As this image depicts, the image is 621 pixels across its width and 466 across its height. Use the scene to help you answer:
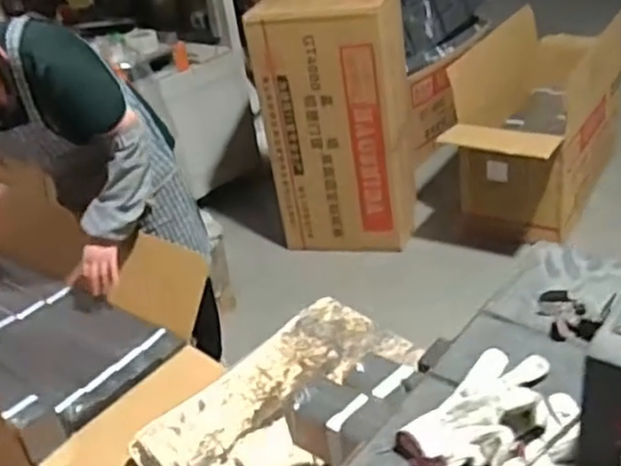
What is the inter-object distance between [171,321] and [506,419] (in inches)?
46.44

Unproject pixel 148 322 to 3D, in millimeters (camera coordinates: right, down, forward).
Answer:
(-413, 231, 1841)

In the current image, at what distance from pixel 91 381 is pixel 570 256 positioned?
1.133 metres

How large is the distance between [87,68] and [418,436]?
1361 millimetres

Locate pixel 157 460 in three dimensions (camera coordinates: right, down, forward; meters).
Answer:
(-0.287, 0.430, 1.353)

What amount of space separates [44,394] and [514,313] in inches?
44.92

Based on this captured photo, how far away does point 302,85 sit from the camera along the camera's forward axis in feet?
8.756

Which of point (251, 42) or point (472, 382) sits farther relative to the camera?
point (251, 42)

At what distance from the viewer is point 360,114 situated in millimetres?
2615

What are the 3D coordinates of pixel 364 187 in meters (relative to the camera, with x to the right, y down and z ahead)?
(0.217, -0.180, 2.782)

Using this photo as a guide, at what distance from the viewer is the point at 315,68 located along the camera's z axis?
8.578 ft

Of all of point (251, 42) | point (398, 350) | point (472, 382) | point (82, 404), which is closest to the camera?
point (472, 382)

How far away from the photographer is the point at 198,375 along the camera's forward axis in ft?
5.522

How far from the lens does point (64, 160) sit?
1.818 metres

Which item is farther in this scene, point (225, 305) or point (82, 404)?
point (225, 305)

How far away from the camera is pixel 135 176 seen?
180.9cm

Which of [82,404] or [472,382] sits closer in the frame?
[472,382]

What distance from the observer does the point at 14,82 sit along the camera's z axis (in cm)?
167.4

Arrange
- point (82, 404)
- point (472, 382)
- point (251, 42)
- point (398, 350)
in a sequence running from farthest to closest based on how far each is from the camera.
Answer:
point (251, 42) → point (82, 404) → point (398, 350) → point (472, 382)

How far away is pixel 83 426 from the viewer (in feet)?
5.196

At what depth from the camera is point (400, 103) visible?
2714 mm

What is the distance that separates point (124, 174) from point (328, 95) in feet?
3.503

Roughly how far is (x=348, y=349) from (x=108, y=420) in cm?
56.7
